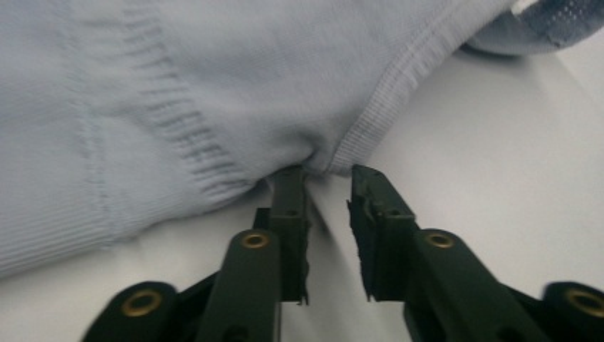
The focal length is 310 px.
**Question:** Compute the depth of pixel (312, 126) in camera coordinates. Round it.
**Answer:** 9 centimeters

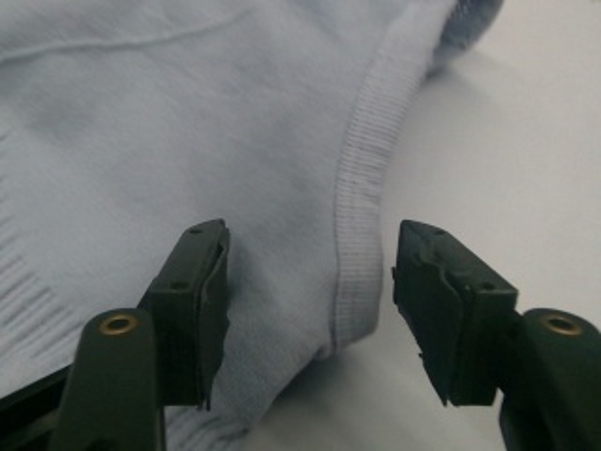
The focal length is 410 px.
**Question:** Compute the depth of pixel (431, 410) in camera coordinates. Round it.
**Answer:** 13 centimeters

